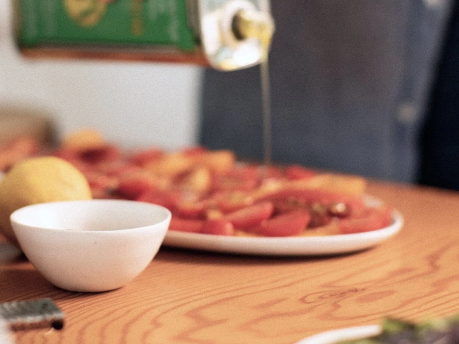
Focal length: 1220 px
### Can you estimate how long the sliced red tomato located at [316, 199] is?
Taking its longest dimension, the sliced red tomato located at [316, 199] measures about 68 millimetres.

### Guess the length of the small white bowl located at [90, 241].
At full length, the small white bowl located at [90, 241] measures close to 86 millimetres.

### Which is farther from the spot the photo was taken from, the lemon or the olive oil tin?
Between the lemon and the olive oil tin, the more distant from the lens is the olive oil tin.

